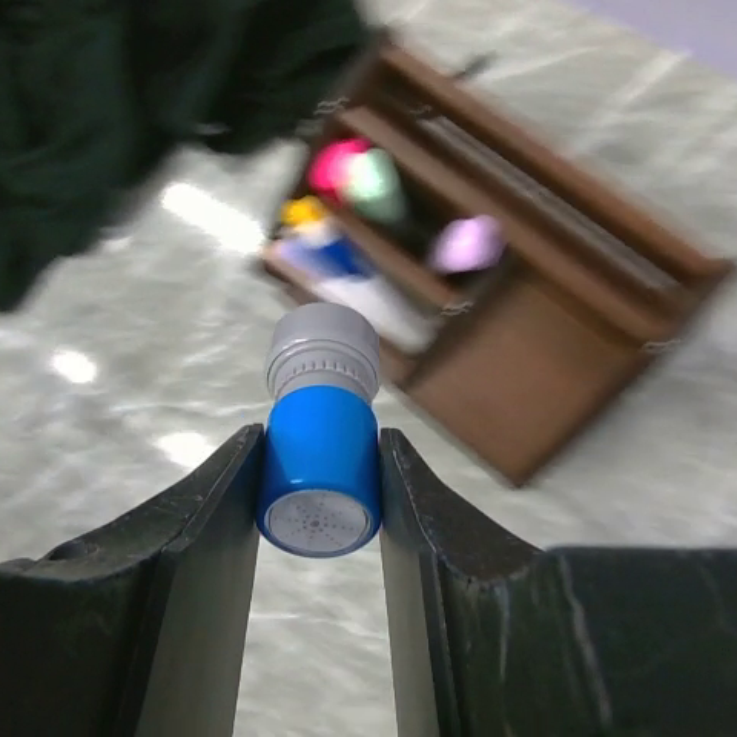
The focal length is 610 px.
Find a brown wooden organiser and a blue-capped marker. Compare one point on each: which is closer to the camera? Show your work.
Brown wooden organiser: at (598, 287), depth ≈ 25.8 cm
Blue-capped marker: at (321, 484), depth ≈ 12.1 cm
Comparison: 12.1 < 25.8
Closer to the camera: blue-capped marker
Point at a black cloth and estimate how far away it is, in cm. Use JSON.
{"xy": [62, 99], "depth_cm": 41.9}
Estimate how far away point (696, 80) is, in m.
0.37
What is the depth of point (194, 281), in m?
0.44
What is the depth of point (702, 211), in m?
0.37
